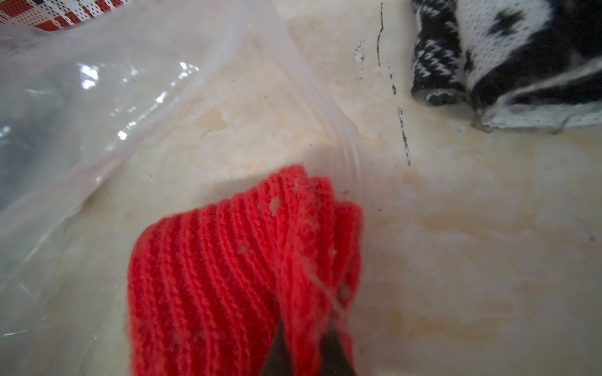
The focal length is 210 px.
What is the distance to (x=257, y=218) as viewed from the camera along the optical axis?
0.105 metres

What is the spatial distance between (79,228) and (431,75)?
1.096 feet

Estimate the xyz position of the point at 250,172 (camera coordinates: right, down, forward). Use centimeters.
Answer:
(-4.2, -1.0, 17.2)

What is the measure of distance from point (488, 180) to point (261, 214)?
0.459 ft

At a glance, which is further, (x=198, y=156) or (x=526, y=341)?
(x=198, y=156)

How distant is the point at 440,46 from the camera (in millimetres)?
134

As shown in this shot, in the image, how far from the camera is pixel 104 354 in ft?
0.525

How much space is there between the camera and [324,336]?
65 mm

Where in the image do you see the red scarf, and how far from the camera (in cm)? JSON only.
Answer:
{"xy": [228, 270], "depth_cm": 9.9}

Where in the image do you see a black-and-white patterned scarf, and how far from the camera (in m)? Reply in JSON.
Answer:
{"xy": [521, 58], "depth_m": 0.100}

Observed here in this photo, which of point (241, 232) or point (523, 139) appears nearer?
point (241, 232)

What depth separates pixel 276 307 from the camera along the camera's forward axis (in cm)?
9.4

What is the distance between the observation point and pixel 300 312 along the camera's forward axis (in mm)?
71

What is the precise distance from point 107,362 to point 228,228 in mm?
159

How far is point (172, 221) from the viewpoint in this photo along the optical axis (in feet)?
0.373

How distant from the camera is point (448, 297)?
11.8 cm

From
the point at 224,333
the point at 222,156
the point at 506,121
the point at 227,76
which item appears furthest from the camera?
the point at 227,76

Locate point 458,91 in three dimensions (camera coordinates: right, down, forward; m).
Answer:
(0.093, -0.052, 0.125)

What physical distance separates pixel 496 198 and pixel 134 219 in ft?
0.927
